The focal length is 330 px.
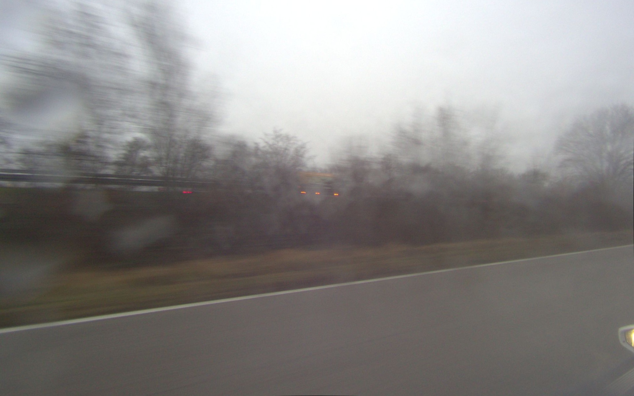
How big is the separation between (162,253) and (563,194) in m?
24.6

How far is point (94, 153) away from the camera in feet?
32.2

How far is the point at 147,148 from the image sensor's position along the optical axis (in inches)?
404

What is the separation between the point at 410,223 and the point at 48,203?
38.9ft

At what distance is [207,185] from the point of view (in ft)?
34.1

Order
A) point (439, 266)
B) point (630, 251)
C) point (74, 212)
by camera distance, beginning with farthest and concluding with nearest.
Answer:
point (630, 251), point (74, 212), point (439, 266)

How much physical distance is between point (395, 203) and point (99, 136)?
11.7 metres

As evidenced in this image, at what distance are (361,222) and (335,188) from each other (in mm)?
2588

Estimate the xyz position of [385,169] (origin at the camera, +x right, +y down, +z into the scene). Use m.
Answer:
(2.97, -1.35, 14.59)

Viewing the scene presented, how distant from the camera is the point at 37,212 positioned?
8.62 metres

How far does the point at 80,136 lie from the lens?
9.84 meters

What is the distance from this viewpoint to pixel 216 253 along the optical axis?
916 centimetres

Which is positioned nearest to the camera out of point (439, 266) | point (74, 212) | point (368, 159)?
point (439, 266)

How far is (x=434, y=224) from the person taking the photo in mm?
15280

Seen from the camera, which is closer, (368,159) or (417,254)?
(417,254)

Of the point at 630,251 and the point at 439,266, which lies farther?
the point at 630,251

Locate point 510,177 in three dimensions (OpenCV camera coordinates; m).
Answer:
(10.81, -1.25, 18.43)

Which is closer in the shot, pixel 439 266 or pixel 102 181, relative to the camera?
pixel 439 266

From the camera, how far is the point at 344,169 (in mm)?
14271

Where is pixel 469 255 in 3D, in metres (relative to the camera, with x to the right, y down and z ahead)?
(4.11, 1.46, 8.92)

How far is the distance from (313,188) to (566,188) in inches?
790

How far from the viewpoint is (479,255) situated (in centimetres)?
903

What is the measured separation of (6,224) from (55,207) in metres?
0.99
